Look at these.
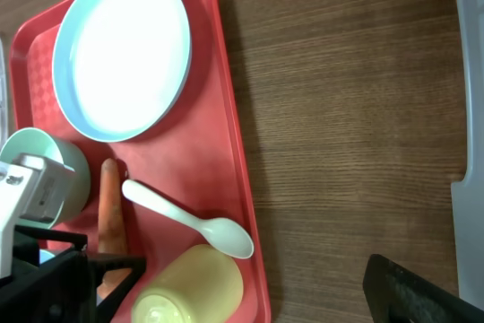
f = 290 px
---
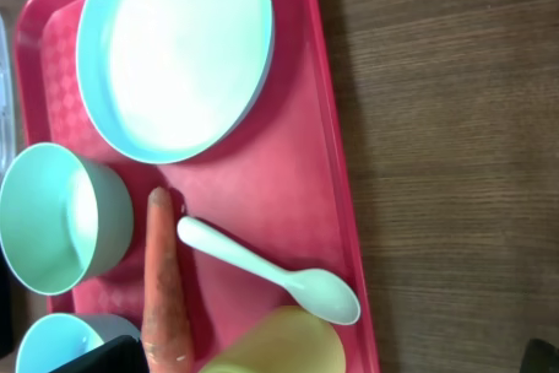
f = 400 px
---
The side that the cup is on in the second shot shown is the left.
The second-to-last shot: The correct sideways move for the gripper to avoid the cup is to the right.
